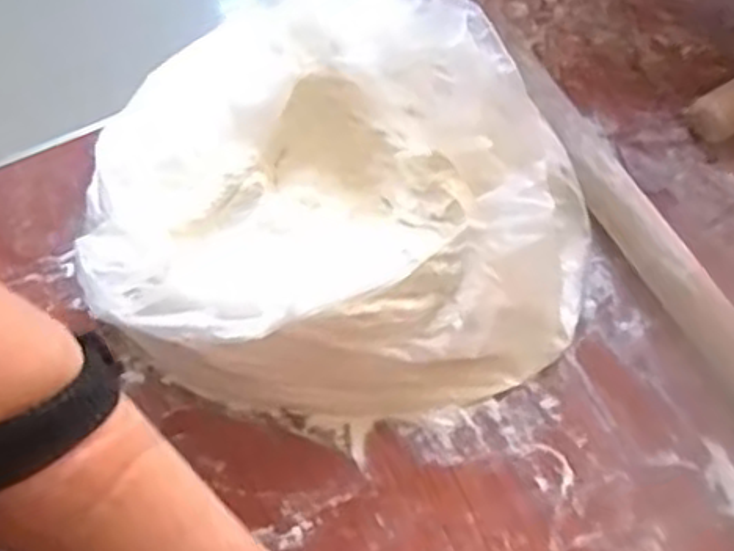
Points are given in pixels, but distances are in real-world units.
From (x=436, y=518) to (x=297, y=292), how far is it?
135mm

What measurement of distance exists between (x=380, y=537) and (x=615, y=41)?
32.0cm

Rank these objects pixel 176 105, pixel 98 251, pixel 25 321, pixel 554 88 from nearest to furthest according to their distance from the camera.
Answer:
1. pixel 25 321
2. pixel 98 251
3. pixel 176 105
4. pixel 554 88

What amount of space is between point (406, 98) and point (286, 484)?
0.201 m

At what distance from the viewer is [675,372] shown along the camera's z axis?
516 millimetres

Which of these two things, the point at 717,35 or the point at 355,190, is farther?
the point at 717,35

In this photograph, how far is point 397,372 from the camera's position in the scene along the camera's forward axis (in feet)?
1.585

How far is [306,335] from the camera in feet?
1.494

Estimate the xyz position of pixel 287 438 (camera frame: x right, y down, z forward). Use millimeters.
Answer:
(-41, 83, 499)

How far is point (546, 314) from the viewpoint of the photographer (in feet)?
1.654

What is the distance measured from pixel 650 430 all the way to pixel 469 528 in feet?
0.347

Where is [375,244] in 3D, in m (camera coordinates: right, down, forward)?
(0.004, -0.016, 0.470)

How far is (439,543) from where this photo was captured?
48.0 centimetres

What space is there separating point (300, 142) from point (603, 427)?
0.214 m

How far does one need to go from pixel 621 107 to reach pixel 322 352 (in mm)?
236

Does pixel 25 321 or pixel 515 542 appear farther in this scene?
pixel 515 542

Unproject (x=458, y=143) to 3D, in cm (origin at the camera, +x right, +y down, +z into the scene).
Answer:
(4.6, -6.6, 47.6)

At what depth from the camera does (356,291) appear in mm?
453

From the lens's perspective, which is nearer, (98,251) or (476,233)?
(98,251)

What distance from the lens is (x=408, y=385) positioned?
49.1 centimetres

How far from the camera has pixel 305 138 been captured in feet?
1.654

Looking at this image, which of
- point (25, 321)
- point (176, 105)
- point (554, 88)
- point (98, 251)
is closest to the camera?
point (25, 321)

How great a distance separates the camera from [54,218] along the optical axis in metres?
0.545
